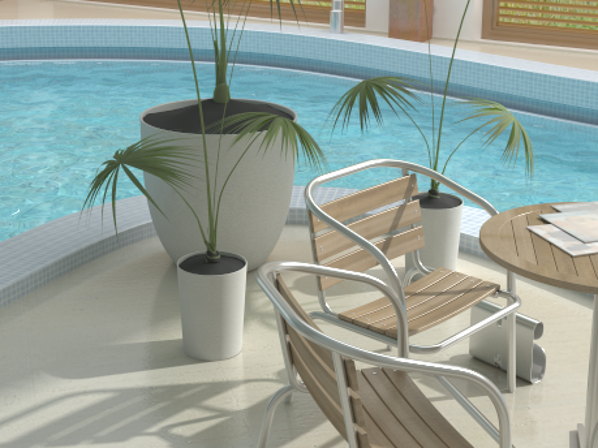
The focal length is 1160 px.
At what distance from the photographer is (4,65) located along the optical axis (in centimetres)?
1030

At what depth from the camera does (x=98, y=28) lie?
1047 centimetres

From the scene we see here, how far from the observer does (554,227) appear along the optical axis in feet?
10.7

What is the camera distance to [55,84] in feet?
31.5

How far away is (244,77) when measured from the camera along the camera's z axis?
32.5ft

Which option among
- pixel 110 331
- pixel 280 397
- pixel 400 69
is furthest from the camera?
pixel 400 69

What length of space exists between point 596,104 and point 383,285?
557 centimetres

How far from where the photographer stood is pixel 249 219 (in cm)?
468

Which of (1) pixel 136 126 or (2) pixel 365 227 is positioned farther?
(1) pixel 136 126

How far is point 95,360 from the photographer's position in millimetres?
4096

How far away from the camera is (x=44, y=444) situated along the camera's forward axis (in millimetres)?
3547

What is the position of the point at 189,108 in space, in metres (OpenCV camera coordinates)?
(-0.45, -0.48, 4.77)

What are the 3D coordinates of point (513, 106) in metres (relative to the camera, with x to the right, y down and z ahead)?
(1.66, -0.91, 8.91)

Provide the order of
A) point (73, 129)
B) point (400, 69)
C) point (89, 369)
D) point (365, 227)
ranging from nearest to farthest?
1. point (365, 227)
2. point (89, 369)
3. point (73, 129)
4. point (400, 69)

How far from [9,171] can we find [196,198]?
2.91 meters

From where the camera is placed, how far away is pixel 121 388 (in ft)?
12.8

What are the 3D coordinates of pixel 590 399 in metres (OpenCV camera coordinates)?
(0.82, 0.49, 3.31)

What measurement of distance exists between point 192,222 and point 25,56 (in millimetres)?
6468

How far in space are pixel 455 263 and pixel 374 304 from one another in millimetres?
1224

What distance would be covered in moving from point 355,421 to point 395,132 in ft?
18.6

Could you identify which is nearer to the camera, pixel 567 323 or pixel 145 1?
pixel 567 323

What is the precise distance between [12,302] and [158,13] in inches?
295

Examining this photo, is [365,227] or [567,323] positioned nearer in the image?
[365,227]
